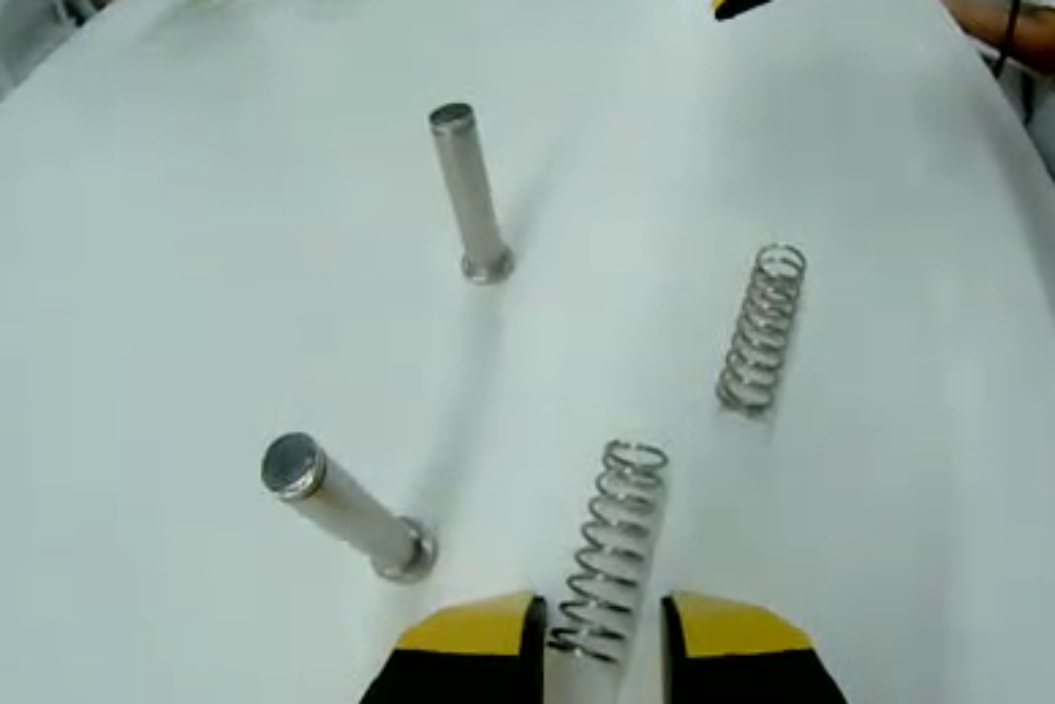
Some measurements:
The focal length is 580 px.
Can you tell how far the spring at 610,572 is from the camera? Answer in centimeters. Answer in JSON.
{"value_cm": 12.9}
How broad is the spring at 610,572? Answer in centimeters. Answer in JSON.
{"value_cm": 1.6}
